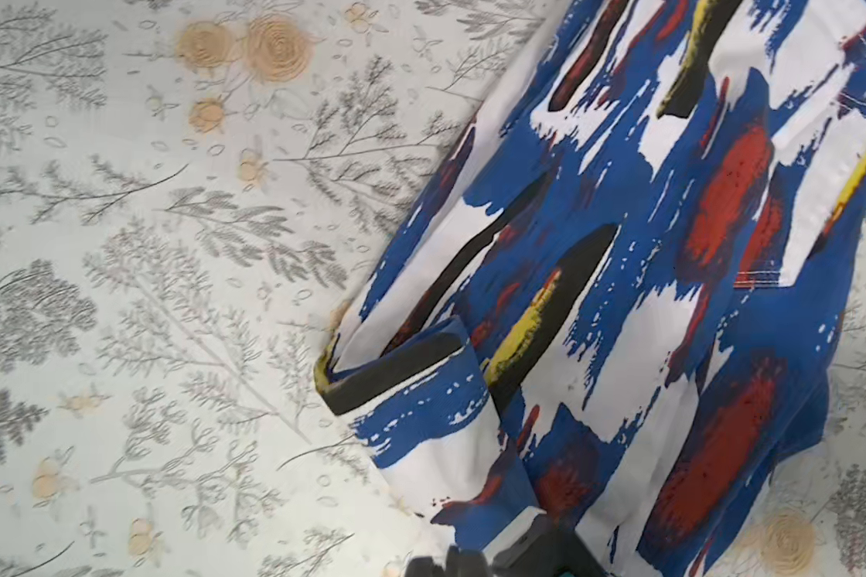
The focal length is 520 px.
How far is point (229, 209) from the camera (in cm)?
30.4
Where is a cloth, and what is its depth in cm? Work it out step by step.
Location: (576, 362)
Edges: (485, 100), (839, 324)
Apparent size = sqrt((839 - 485)^2 + (324 - 100)^2) = 419 px
True size ≈ 26.4 cm
Distance from the camera = focal length * true size / apparent size = 520 * 26.4 / 419 = 32.8 cm
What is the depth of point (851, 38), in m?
0.336
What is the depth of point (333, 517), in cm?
30.1
